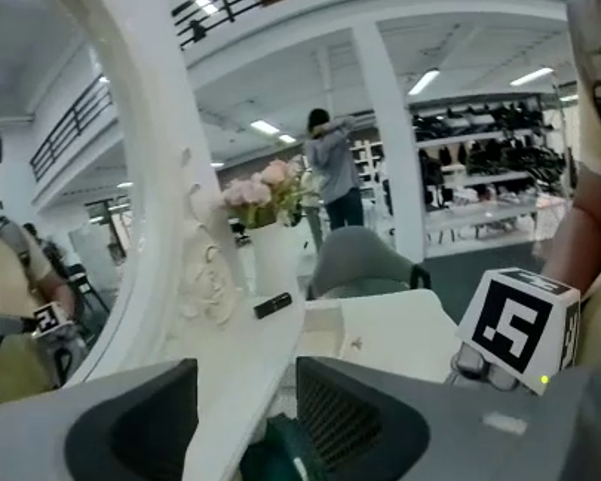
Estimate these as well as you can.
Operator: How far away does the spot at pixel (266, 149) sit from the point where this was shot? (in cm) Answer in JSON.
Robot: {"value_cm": 374.1}
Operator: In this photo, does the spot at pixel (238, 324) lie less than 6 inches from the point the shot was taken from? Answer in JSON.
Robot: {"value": false}
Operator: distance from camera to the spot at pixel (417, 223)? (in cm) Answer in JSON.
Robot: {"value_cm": 217.6}
